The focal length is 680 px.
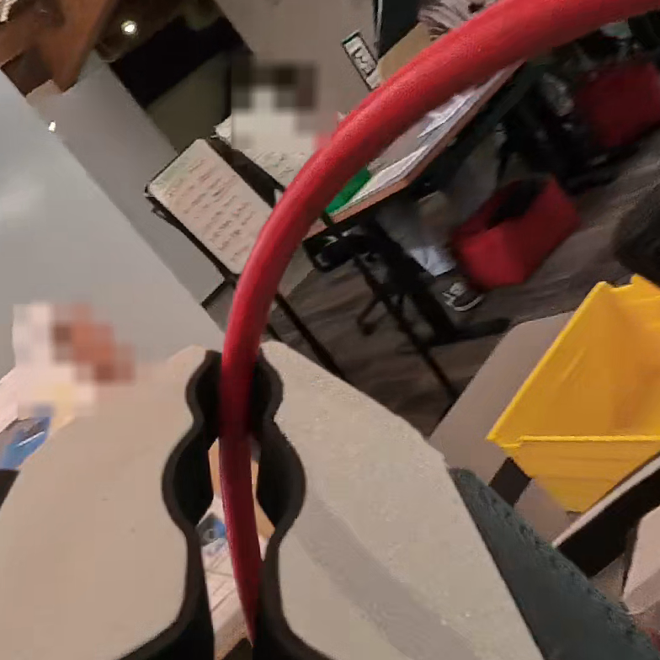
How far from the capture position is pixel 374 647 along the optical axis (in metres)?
0.07

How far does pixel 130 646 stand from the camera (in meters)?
0.06

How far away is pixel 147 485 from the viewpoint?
0.09m

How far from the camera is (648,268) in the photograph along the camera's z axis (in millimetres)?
296

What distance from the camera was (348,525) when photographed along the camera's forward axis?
0.08m

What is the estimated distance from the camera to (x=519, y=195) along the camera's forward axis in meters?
3.01
